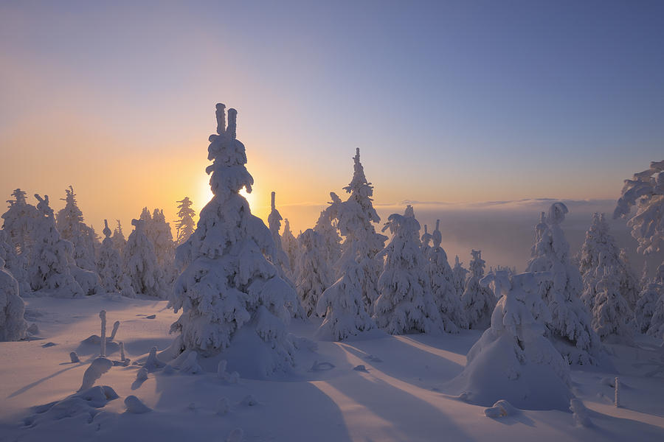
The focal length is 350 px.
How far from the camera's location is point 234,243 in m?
13.2

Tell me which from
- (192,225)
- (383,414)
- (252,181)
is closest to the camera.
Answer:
(383,414)

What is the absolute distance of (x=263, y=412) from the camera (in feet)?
25.2

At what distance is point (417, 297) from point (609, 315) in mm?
16387

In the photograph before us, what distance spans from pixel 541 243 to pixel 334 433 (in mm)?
18079

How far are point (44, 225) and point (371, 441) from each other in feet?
122

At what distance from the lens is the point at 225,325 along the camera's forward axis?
1221 cm

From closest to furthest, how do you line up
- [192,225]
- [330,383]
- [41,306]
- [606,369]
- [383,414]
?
1. [383,414]
2. [330,383]
3. [606,369]
4. [41,306]
5. [192,225]

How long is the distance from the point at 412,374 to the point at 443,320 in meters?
13.5

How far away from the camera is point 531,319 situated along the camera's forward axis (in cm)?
1068

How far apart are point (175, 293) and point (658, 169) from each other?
655 inches

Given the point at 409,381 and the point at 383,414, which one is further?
the point at 409,381

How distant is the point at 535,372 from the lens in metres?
10.2

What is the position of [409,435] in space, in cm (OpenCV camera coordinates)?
(146, 404, 657)

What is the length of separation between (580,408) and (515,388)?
3336 mm

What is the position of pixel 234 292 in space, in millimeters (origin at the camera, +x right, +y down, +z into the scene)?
(-3482, 2536, 12438)

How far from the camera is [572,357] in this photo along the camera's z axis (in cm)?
1983

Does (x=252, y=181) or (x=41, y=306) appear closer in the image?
(x=252, y=181)

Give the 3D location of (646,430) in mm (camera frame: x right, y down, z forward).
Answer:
(5980, 3989, 6637)

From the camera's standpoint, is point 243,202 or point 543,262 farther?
point 543,262

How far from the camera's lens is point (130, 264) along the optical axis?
4044 centimetres

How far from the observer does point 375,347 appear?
66.2ft

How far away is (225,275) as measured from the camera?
1269 cm
